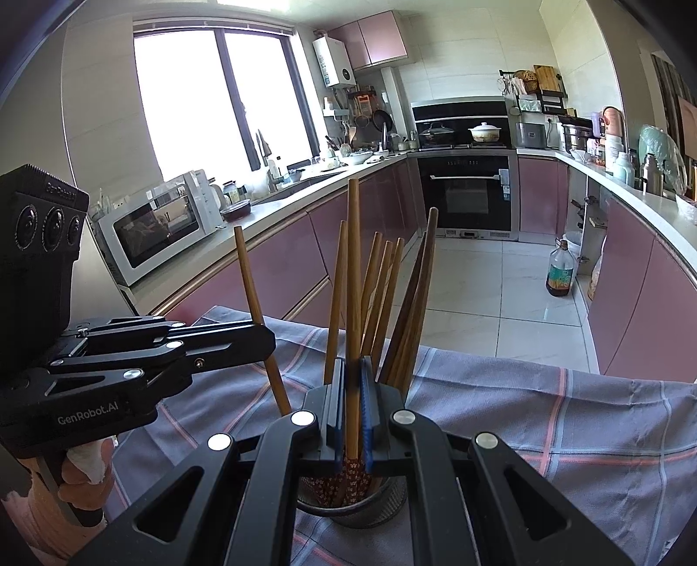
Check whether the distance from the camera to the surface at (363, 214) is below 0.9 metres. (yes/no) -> no
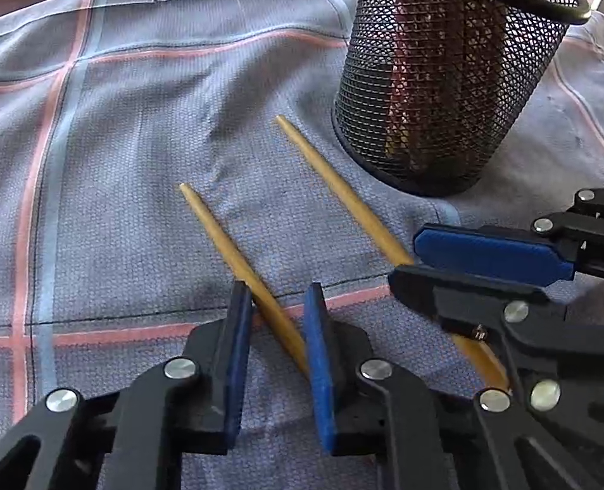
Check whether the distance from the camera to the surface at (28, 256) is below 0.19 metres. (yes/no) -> yes
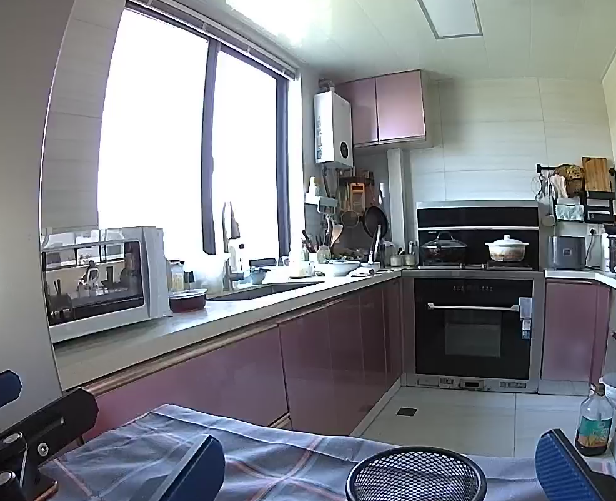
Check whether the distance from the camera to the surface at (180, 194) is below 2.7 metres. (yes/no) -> yes
